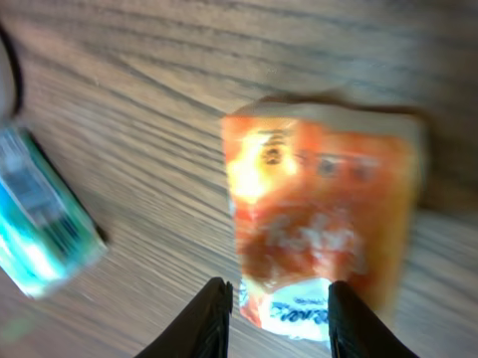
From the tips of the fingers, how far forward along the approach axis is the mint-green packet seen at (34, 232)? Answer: About 5.2 centimetres
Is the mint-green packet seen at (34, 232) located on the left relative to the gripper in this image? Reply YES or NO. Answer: YES
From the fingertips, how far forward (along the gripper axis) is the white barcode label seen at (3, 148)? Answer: About 6.8 centimetres
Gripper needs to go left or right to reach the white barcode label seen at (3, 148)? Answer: Left
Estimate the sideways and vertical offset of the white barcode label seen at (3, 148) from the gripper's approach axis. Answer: Left: 13.2 centimetres and up: 2.2 centimetres
